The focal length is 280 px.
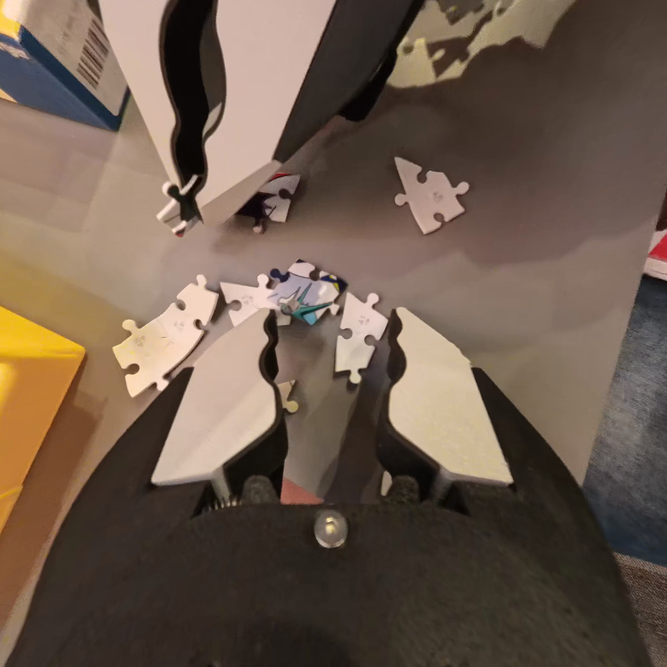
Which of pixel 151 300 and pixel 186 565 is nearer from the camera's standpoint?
pixel 186 565

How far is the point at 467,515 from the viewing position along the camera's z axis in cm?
5.4

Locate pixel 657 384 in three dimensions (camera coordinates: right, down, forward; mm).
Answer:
(191, 30, 165)

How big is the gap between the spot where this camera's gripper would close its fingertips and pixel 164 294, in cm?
9.0

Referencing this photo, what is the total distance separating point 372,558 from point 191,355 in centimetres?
13.2

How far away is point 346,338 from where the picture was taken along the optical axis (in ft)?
0.478

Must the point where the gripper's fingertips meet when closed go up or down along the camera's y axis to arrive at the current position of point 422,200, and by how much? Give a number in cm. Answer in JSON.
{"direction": "up", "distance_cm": 5.8}

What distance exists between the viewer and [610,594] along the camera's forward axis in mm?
45

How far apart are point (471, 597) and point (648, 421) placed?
0.207m

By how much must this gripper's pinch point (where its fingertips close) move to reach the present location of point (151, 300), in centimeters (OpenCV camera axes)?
(-9.6, -0.7, 0.4)

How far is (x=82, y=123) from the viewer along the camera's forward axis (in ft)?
0.484

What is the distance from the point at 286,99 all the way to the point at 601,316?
174 mm

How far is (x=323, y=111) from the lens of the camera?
0.075 meters

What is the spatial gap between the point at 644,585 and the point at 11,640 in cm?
140.2

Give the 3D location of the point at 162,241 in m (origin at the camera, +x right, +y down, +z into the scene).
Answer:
(-0.090, -0.048, 0.147)

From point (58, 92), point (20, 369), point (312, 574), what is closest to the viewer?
point (312, 574)

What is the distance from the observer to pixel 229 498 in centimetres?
6.5

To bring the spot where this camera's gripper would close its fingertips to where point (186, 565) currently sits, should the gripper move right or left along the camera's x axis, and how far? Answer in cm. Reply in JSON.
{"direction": "left", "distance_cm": 2.4}

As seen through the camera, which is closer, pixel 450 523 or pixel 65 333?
pixel 450 523

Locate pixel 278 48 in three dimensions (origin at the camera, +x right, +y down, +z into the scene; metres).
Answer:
(-0.013, -0.069, 0.068)

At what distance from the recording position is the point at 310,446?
14.6 cm

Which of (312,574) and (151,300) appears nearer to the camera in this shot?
(312,574)

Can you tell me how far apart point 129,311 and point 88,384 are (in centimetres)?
4.4

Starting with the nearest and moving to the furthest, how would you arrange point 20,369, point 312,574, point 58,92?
point 312,574, point 20,369, point 58,92

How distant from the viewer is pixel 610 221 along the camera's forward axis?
0.144 meters

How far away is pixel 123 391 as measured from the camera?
147 mm

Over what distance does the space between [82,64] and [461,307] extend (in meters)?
0.205
